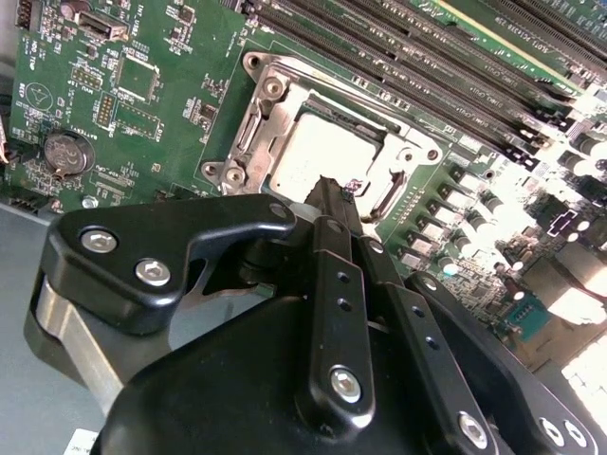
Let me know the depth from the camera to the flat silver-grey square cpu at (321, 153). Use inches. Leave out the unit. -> 6.9
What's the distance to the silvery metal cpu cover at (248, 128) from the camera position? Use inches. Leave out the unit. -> 6.7
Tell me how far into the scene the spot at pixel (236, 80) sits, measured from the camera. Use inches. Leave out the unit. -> 6.6
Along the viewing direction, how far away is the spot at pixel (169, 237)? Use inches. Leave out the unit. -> 3.2
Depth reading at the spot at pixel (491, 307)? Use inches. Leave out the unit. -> 9.0
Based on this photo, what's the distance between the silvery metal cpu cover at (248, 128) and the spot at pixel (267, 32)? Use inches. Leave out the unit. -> 1.6
